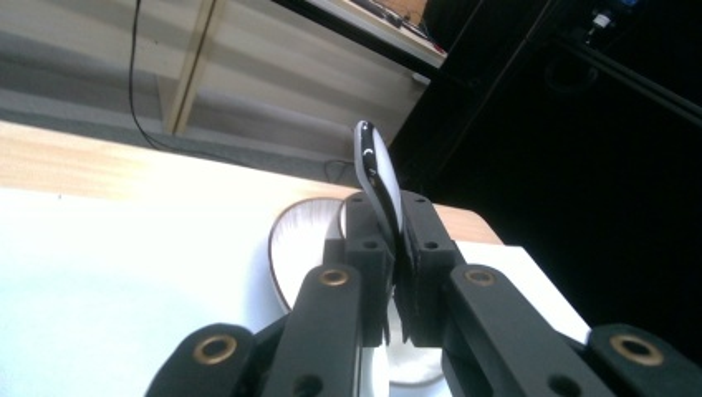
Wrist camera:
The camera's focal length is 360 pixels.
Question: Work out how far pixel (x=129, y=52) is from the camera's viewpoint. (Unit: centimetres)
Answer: Around 114.4 centimetres.

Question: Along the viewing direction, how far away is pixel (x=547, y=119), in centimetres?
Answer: Around 131.2 centimetres.

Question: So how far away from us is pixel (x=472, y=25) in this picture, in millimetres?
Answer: Around 1244 millimetres.

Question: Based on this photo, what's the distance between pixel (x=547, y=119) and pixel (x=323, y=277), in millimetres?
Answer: Around 1471 millimetres.

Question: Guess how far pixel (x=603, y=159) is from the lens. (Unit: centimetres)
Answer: Around 114.0 centimetres.

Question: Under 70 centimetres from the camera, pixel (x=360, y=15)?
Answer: Nope.

